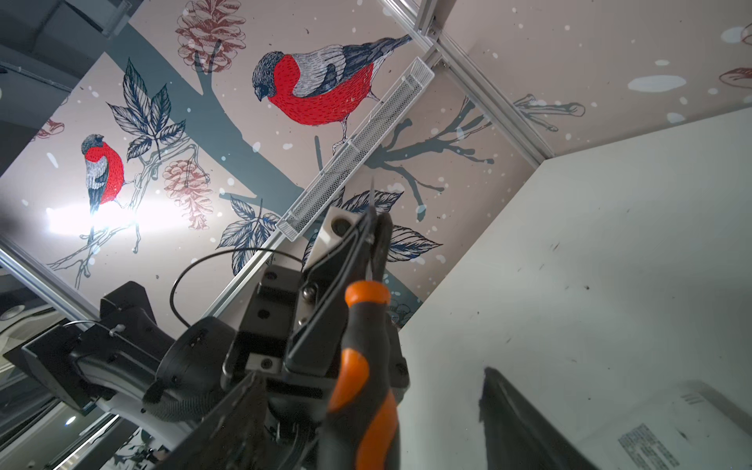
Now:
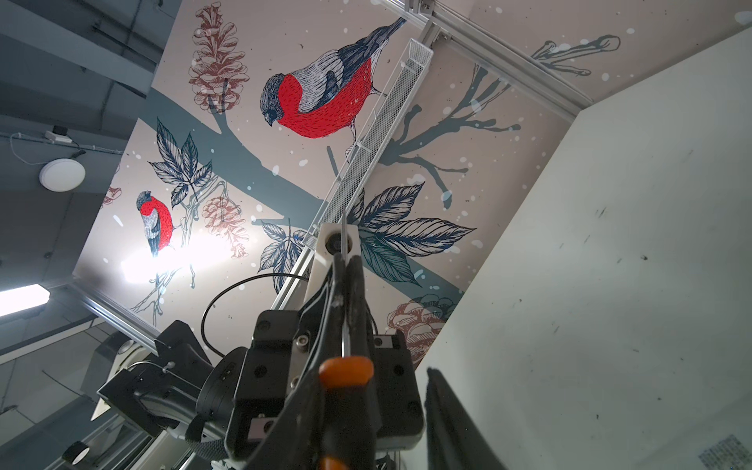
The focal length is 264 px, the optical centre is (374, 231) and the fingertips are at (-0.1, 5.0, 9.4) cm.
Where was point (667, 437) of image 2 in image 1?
[594, 427]
